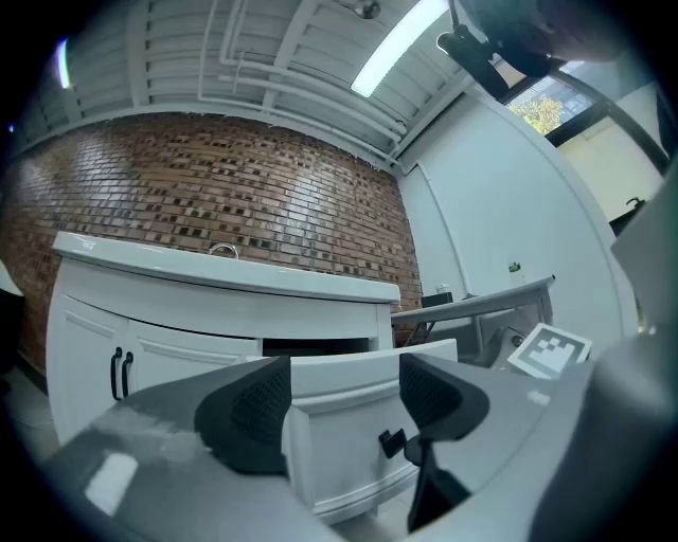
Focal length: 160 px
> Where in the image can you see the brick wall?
(212, 200)
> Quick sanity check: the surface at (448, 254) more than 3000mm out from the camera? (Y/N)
N.
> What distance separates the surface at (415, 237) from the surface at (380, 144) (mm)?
Close to 1349mm.
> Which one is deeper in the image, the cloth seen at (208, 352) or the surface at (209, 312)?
This photo doesn't show any cloth.
